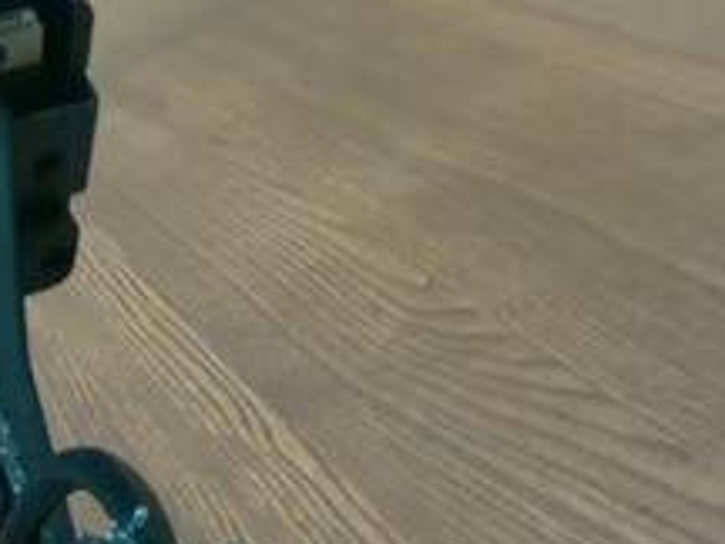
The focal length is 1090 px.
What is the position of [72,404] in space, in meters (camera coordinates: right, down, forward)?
(-0.172, 0.078, 0.630)

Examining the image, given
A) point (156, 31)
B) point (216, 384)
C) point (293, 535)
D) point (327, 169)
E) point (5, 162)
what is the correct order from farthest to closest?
point (156, 31), point (327, 169), point (216, 384), point (293, 535), point (5, 162)

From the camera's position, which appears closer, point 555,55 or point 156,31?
point 555,55

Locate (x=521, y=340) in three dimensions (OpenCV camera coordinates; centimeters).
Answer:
(7.9, 3.4, 58.7)

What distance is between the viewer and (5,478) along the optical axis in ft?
0.499

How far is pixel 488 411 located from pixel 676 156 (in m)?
0.223

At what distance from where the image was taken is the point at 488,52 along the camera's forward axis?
83.7cm

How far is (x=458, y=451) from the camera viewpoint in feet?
1.769

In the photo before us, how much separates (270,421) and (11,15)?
418mm

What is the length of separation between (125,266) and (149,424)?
0.520 ft

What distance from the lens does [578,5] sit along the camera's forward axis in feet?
2.712

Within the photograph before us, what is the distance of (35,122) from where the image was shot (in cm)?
19.6

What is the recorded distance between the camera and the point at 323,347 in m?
0.620

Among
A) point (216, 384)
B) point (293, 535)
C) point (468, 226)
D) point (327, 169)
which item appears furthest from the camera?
point (327, 169)

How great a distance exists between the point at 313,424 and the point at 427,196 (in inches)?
7.66

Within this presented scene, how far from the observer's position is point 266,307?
2.163ft

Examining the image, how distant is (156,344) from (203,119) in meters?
0.267

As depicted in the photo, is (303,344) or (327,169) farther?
(327,169)

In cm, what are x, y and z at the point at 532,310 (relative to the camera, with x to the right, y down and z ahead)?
(8.7, 1.9, 60.3)

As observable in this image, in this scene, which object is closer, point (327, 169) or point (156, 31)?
point (327, 169)

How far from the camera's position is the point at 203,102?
893 mm

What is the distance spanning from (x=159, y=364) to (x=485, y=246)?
20.3cm

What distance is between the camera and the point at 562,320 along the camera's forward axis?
0.594 metres
